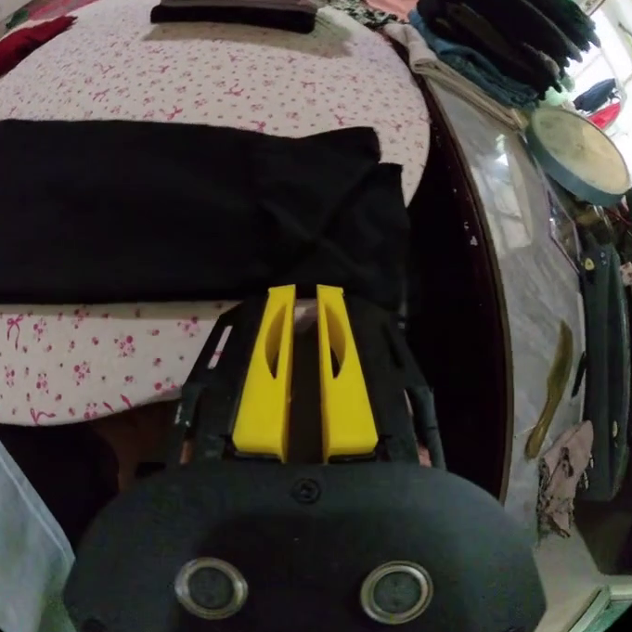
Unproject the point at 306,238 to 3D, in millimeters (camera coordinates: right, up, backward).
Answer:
(-9, 76, -245)

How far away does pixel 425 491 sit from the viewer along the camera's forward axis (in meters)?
0.048

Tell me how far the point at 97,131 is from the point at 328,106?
1.092 ft

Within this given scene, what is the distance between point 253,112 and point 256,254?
0.222 metres

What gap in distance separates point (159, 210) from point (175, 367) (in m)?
0.150

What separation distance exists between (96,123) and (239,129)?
198 millimetres

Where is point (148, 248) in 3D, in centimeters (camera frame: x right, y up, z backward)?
(-15.4, 5.9, -20.2)

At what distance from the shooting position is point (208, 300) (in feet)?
0.729

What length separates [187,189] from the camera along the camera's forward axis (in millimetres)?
219

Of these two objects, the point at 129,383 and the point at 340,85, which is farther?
the point at 340,85

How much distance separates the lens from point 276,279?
238 mm

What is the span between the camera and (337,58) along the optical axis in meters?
0.366

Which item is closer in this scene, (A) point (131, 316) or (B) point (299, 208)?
(A) point (131, 316)

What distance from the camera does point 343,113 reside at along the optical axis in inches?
12.65

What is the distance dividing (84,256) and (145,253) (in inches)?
2.65

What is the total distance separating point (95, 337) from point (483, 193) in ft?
1.755

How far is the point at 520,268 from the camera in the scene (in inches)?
12.57

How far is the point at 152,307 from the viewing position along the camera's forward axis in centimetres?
20.6

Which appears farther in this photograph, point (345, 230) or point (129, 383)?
point (345, 230)

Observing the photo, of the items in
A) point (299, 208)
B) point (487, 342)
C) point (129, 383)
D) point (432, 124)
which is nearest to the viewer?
point (129, 383)

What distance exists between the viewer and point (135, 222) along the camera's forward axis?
0.202 metres

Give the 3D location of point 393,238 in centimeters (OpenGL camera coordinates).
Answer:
(9.2, 9.0, -29.0)

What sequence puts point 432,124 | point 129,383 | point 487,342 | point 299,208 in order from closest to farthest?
point 129,383 < point 299,208 < point 487,342 < point 432,124
